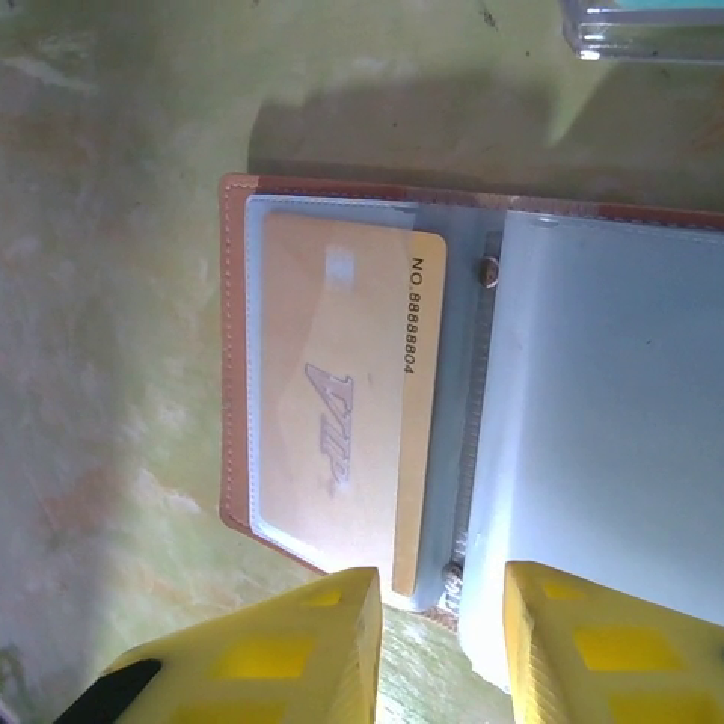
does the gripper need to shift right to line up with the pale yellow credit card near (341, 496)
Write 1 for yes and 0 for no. 0
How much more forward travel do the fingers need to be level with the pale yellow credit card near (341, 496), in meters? 0.048 meters
